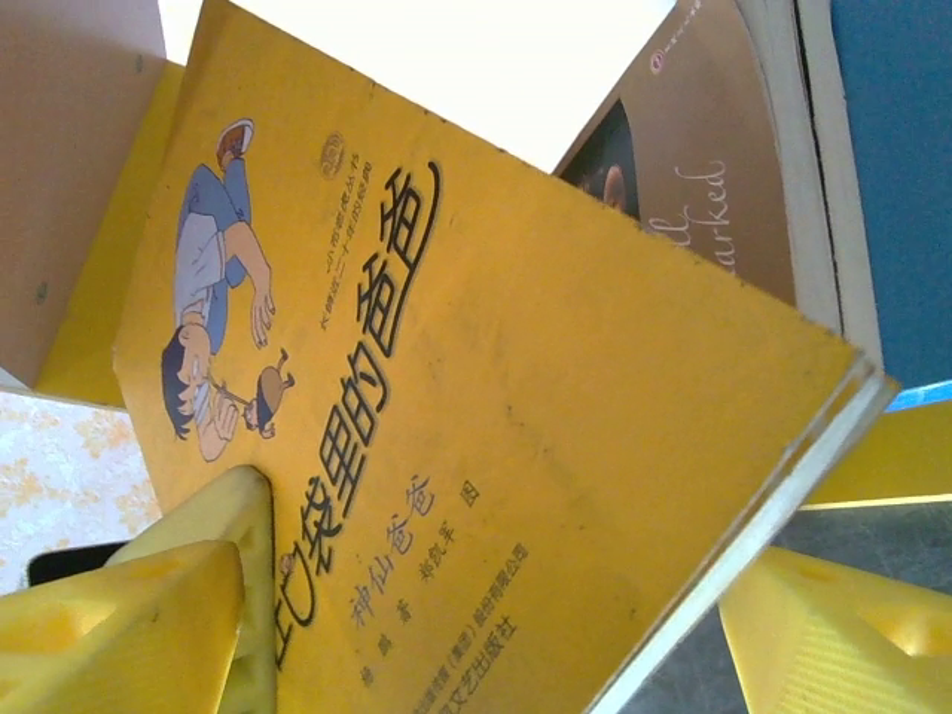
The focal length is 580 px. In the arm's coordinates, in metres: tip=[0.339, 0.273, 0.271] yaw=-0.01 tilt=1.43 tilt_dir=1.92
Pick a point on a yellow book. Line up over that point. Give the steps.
Yellow book: at (530, 427)
Spot straight below the gripper: (484, 570)
Error right in the image ≈ 0.028 m
Error up in the image ≈ 0.009 m
Image right, in the arm's axes = (cos(yaw), sin(yaw)) = (cos(-0.01), sin(-0.01)) = (1.000, -0.010)
Image up, in the arm's axes = (-sin(yaw), cos(yaw)) = (0.010, 1.000)
Move = error right × image right + error up × image up = 0.028 × (1.000, -0.010) + 0.009 × (0.010, 1.000) = (0.028, 0.009) m
Goal = tip + move = (0.339, 0.273) + (0.028, 0.009) = (0.367, 0.282) m
Length of the move = √(0.028² + 0.009²) = 0.029 m
Lined up to begin with (within 0.02 m)? 0.029 ≥ 0.02, so no
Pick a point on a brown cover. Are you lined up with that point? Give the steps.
Brown cover: at (682, 127)
Spot straight below the gripper: (484, 570)
Error right in the image ≈ 0.020 m
Error up in the image ≈ 0.160 m
Image right, in the arm's axes = (cos(yaw), sin(yaw)) = (cos(-0.01), sin(-0.01)) = (1.000, -0.010)
Image up, in the arm's axes = (-sin(yaw), cos(yaw)) = (0.010, 1.000)
Move = error right × image right + error up × image up = 0.020 × (1.000, -0.010) + 0.160 × (0.010, 1.000) = (0.022, 0.160) m
Goal = tip + move = (0.339, 0.273) + (0.022, 0.160) = (0.361, 0.433) m
Length of the move = √(0.022² + 0.160²) = 0.162 m
Lined up (within 0.02 m)? 0.162 ≥ 0.02, so no
